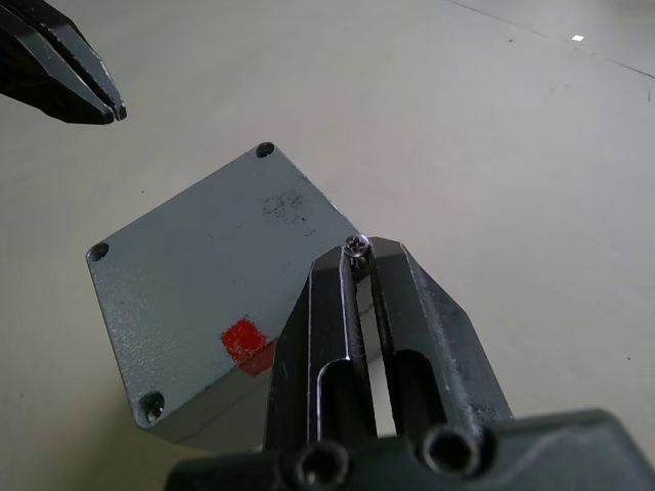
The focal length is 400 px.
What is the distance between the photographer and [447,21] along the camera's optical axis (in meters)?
0.294

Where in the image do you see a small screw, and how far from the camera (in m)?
[356, 242], 0.101 m

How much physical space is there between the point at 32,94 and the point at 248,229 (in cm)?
7.9

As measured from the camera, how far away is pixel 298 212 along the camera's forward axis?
0.124 meters

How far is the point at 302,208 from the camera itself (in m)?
0.125

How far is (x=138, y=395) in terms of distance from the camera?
100mm

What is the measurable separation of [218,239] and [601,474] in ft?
0.348

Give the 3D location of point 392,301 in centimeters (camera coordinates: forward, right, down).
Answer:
(7.1, 1.1, 1.0)

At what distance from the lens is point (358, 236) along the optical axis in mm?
102

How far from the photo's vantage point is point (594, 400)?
0.437 ft

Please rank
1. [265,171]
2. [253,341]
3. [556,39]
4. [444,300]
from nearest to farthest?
[444,300], [253,341], [265,171], [556,39]

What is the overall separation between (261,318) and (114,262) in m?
0.053

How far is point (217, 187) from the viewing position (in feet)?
0.446

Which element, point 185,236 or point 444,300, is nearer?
point 444,300

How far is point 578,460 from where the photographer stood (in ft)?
0.151

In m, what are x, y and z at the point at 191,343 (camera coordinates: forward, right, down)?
(0.106, -0.036, 0.027)
